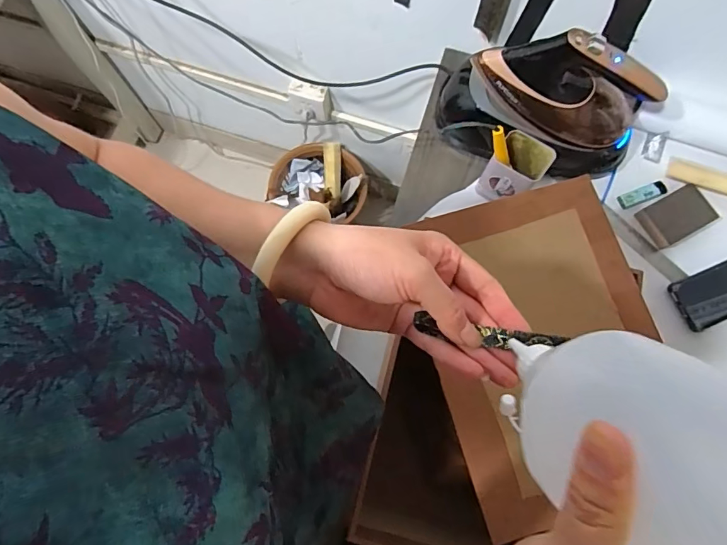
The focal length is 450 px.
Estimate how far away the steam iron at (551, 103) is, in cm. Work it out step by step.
Edge pixels: (438, 98), (667, 98)
Physical size across the view: about 34.3 cm
Size in pixels = 667 - 438 = 229 px
Depth = focal length * physical size / size in pixels = 450 * 34.3 / 229 = 67.4 cm
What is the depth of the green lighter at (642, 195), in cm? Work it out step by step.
Edge pixels: (618, 203), (666, 186)
Physical size across the view: about 8.4 cm
Size in pixels = sqrt((666 - 618)^2 + (203 - 186)^2) = 51 px
Depth = focal length * physical size / size in pixels = 450 * 8.4 / 51 = 74.1 cm
